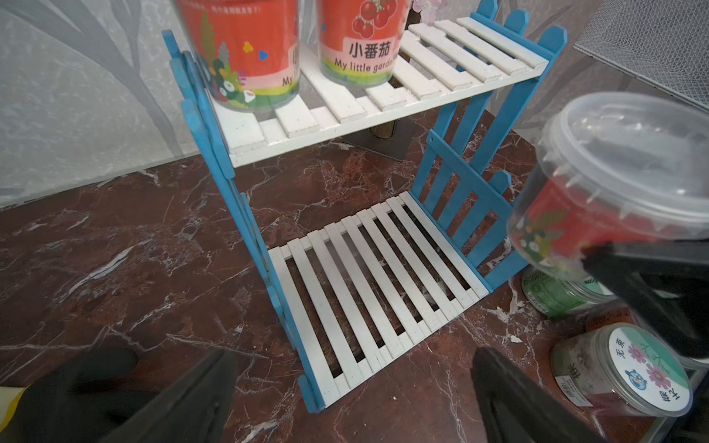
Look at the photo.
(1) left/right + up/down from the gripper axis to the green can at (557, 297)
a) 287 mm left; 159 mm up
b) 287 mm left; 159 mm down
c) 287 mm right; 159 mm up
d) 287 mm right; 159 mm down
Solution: d
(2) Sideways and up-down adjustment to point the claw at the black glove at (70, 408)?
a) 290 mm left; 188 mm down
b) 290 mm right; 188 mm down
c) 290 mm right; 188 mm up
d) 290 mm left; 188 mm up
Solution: a
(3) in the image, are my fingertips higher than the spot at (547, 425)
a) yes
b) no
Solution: a
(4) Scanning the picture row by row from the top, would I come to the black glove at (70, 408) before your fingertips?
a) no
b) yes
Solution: a
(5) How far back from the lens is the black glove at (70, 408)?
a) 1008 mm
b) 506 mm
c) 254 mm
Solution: c
